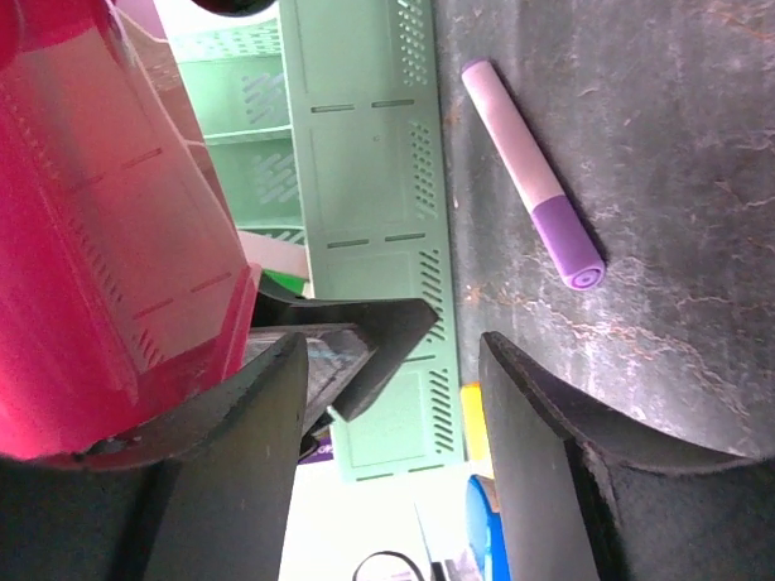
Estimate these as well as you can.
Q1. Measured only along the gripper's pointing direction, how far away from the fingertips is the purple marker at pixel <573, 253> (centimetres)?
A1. roughly 2.6 centimetres

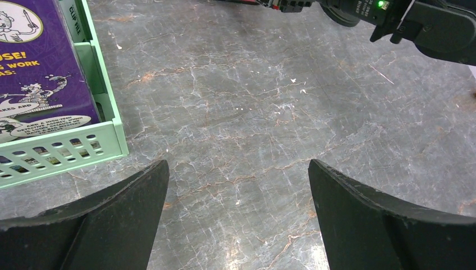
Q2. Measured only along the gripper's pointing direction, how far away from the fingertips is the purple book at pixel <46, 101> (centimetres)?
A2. roughly 3.8 centimetres

